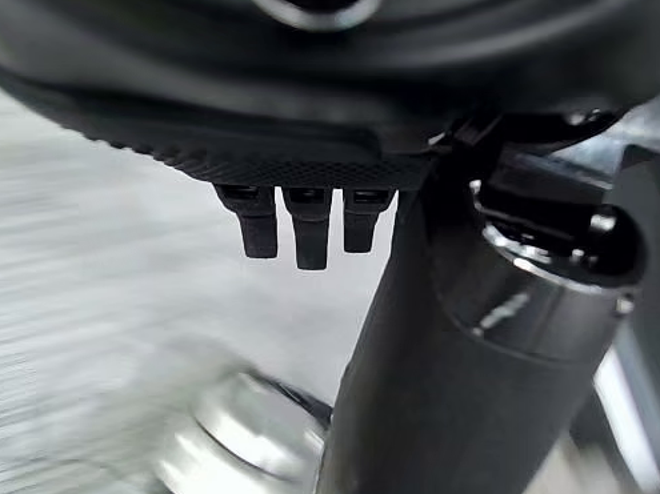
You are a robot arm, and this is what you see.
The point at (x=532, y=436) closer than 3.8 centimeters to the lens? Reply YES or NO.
NO
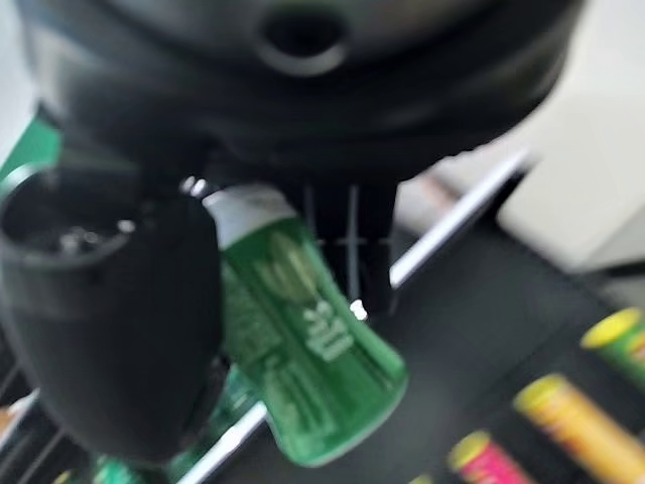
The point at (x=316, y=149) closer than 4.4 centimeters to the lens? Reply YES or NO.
NO
